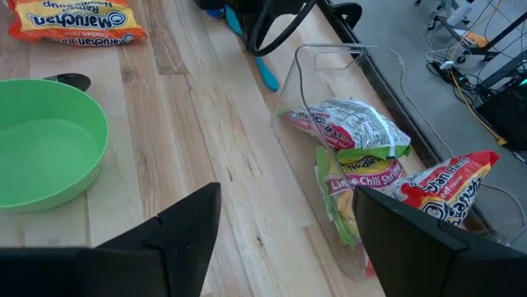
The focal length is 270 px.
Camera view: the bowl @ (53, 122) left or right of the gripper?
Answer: left
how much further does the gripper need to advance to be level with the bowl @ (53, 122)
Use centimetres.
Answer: 16.0 centimetres ahead.
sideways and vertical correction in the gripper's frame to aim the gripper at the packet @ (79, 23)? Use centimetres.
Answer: It's 22.7 centimetres to the left and 8.6 centimetres up.
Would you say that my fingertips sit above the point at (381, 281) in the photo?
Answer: Yes.
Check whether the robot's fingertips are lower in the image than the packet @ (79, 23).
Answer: Yes.
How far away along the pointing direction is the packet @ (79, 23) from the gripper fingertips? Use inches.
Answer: Roughly 9.7 inches.
